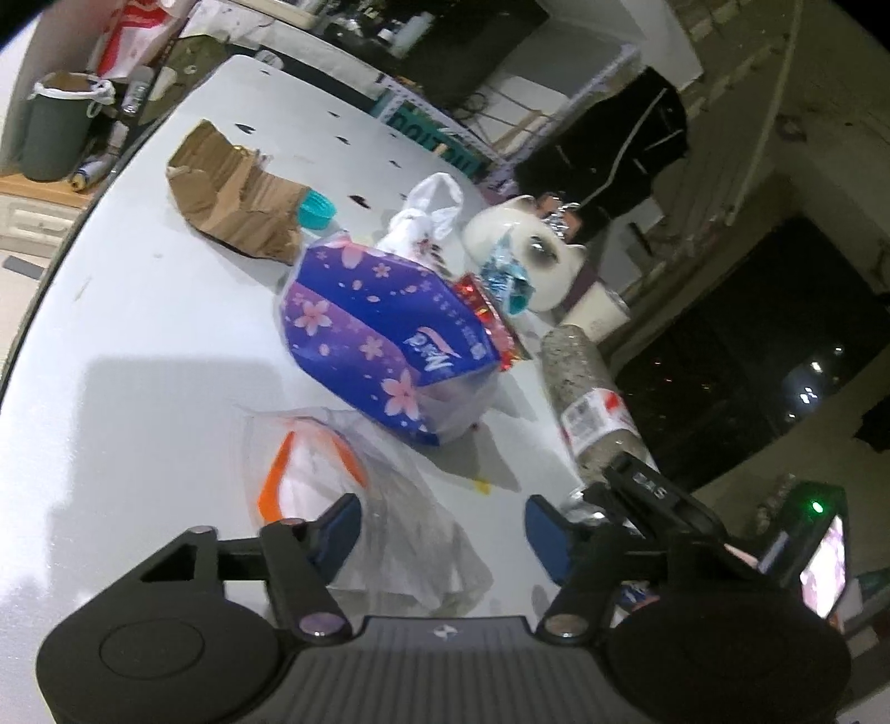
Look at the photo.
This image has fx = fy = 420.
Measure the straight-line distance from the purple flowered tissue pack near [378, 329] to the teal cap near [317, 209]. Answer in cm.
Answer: 18.0
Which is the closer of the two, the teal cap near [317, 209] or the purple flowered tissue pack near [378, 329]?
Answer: purple flowered tissue pack
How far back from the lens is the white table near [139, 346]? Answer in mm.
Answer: 144
